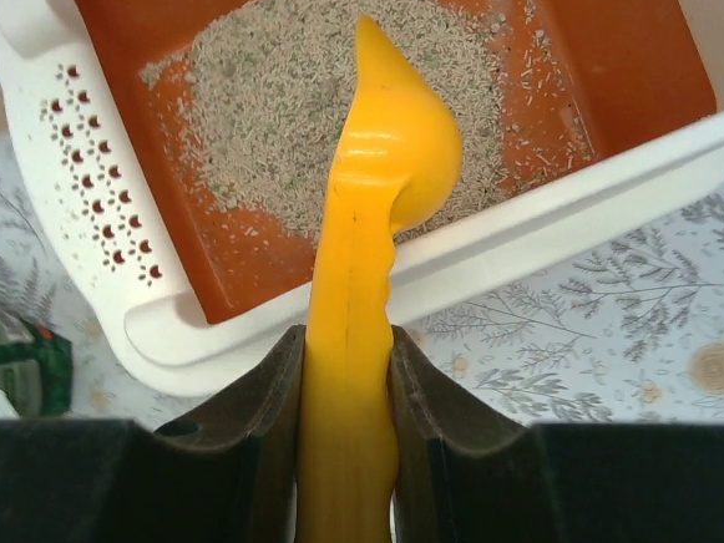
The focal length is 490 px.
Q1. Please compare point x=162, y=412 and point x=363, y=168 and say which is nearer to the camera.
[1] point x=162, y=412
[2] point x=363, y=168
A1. 2

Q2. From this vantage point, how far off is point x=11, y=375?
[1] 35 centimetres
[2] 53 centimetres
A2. 1

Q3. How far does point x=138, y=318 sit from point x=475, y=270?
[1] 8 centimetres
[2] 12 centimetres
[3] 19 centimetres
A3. 3

